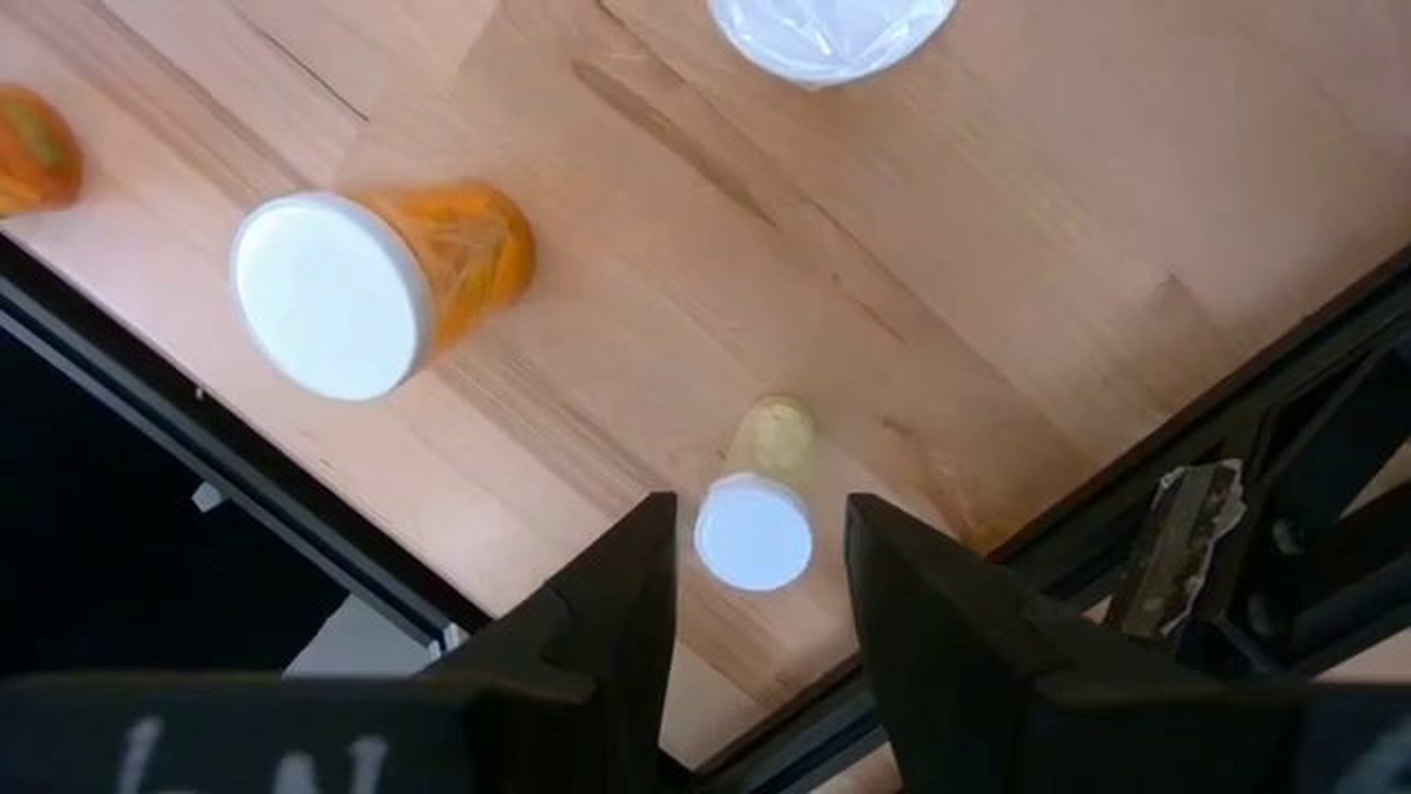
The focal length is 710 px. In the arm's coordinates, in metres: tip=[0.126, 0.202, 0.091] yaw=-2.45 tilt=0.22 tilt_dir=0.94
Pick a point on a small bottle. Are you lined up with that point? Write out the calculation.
Small bottle: at (755, 530)
Spot straight below the gripper: (816, 325)
Gap right in the image ≈ -0.007 m
Gap up in the image ≈ -0.026 m
Image right, in the arm's axes = (cos(yaw), sin(yaw)) = (cos(-2.45), sin(-2.45)) = (-0.770, -0.638)
Image up, in the arm's axes = (-sin(yaw), cos(yaw)) = (0.638, -0.770)
Move = gap right × image right + gap up × image up = -0.007 × (-0.770, -0.638) + (-0.026) × (0.638, -0.770) = (-0.011, 0.024) m
New position = tip + move = (0.126, 0.202) + (-0.011, 0.024) = (0.115, 0.226) m
Length of the move = √((-0.011)² + 0.024²) = 0.026 m
Lined up (within 0.02 m)? 0.026 ≥ 0.02, so no
